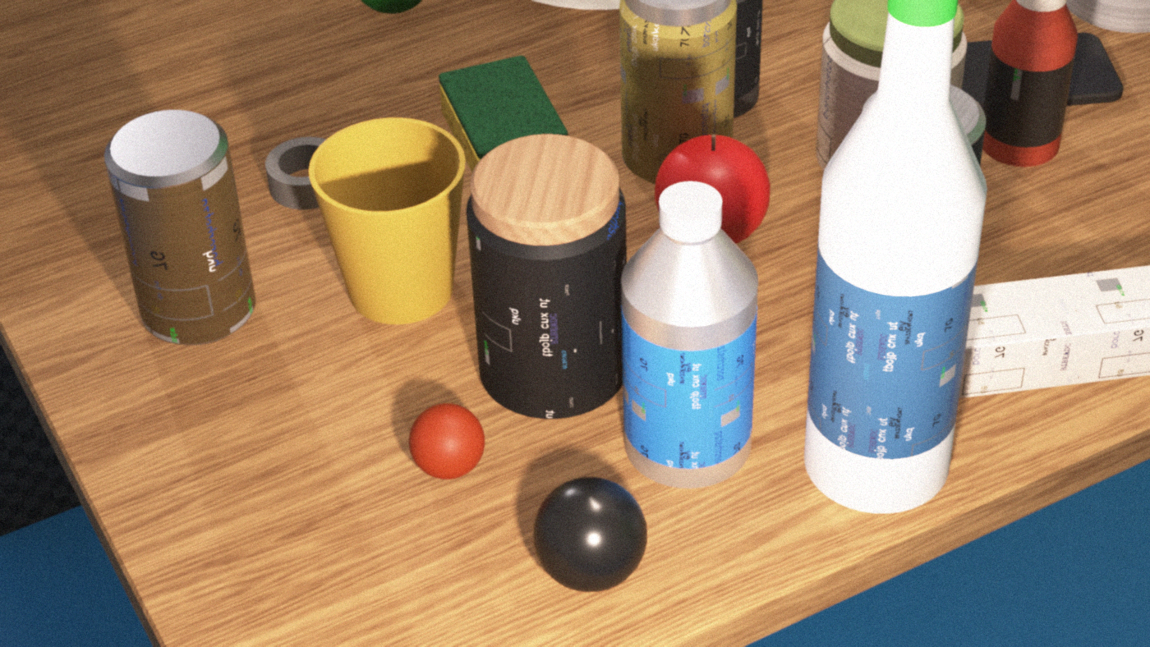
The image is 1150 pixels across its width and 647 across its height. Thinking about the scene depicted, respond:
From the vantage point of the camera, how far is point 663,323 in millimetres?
1012

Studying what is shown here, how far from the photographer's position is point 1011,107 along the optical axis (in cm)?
124.9

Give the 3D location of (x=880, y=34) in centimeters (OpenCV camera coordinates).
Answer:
(17.5, -16.6, 119.3)

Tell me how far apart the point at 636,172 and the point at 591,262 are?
22.6 cm

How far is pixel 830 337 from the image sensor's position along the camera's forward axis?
1010 mm

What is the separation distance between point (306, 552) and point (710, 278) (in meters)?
0.251

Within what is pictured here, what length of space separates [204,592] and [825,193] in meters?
0.367

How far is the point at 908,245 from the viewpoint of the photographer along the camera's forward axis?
94.8cm

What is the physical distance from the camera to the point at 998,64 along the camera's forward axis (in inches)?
48.81

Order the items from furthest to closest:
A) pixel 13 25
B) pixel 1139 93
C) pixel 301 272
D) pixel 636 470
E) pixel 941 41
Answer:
pixel 13 25, pixel 1139 93, pixel 301 272, pixel 636 470, pixel 941 41

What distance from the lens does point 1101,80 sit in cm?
132.4

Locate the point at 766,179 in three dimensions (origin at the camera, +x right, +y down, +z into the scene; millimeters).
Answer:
(111, -83, 1204)

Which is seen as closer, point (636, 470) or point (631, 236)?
point (636, 470)

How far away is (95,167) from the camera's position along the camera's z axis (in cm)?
130.1

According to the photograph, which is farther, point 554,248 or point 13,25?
point 13,25

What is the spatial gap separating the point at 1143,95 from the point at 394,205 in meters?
0.486

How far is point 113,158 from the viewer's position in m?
1.108

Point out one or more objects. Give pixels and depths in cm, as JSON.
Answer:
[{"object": "jar", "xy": [548, 275], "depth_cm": 104.9}, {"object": "can", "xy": [181, 226], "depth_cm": 111.5}]
